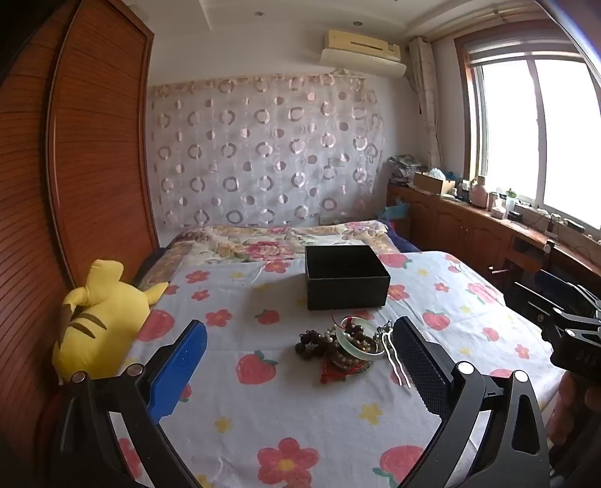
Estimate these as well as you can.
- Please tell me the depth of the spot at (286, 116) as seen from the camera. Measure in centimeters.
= 184.8
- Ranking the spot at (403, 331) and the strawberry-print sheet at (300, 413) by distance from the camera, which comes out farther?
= strawberry-print sheet at (300, 413)
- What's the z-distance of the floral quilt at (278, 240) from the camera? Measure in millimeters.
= 1357
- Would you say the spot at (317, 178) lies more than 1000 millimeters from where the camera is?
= Yes
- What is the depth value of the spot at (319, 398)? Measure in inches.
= 8.3
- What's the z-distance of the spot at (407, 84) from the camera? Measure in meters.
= 1.822
